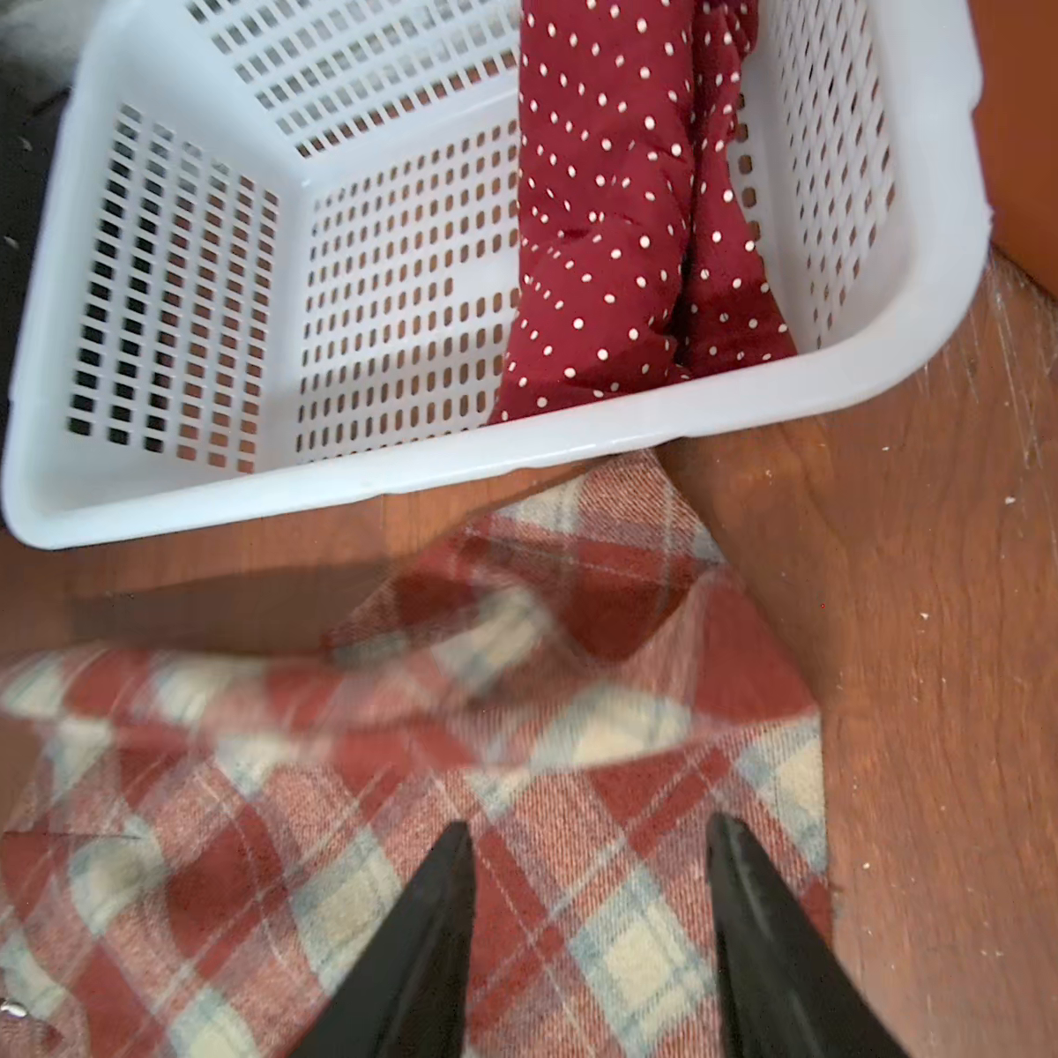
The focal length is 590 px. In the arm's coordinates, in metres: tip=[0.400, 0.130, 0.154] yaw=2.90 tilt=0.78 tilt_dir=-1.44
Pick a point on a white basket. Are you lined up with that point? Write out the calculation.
White basket: pixel (425, 468)
Spot straight below the gripper: (737, 763)
Offset right in the picture ~ -0.072 m
Offset up in the picture ~ 0.083 m
Picture right, in the arm's axes = (cos(yaw), sin(yaw)) = (cos(2.90), sin(2.90)) = (-0.971, 0.239)
Picture up, in the arm's axes = (-sin(yaw), cos(yaw)) = (-0.239, -0.971)
Move = offset right * picture right + offset up * picture up = -0.072 * (-0.971, 0.239) + 0.083 * (-0.239, -0.971) = (0.050, -0.098) m
Goal = tip + move = (0.400, 0.130) + (0.050, -0.098) = (0.450, 0.032) m
Distance to move = sqrt(0.050**2 + (-0.098)**2) = 0.110 m
Lined up (within 0.02 m)? 0.110 >= 0.02, so no
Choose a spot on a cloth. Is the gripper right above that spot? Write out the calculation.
Cloth: pixel (329, 868)
Spot straight below the gripper: (737, 763)
Offset right in the picture ~ -0.187 m
Offset up in the picture ~ -0.051 m
Picture right, in the arm's axes = (cos(yaw), sin(yaw)) = (cos(2.90), sin(2.90)) = (-0.971, 0.239)
Picture up, in the arm's axes = (-sin(yaw), cos(yaw)) = (-0.239, -0.971)
Move = offset right * picture right + offset up * picture up = -0.187 * (-0.971, 0.239) + (-0.051) * (-0.239, -0.971) = (0.194, 0.005) m
Goal = tip + move = (0.400, 0.130) + (0.194, 0.005) = (0.594, 0.135) m
Distance to move = sqrt(0.194**2 + 0.005**2) = 0.194 m
Lined up (within 0.02 m)? 0.194 >= 0.02, so no
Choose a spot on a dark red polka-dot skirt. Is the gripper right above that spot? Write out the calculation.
Dark red polka-dot skirt: pixel (607, 227)
Spot straight below the gripper: (737, 763)
Offset right in the picture ~ -0.029 m
Offset up in the picture ~ 0.178 m
Picture right, in the arm's axes = (cos(yaw), sin(yaw)) = (cos(2.90), sin(2.90)) = (-0.971, 0.239)
Picture up, in the arm's axes = (-sin(yaw), cos(yaw)) = (-0.239, -0.971)
Move = offset right * picture right + offset up * picture up = -0.029 * (-0.971, 0.239) + 0.178 * (-0.239, -0.971) = (-0.014, -0.180) m
Goal = tip + move = (0.400, 0.130) + (-0.014, -0.180) = (0.386, -0.050) m
Distance to move = sqrt((-0.014)**2 + (-0.180)**2) = 0.181 m
Lined up (within 0.02 m)? 0.181 >= 0.02, so no
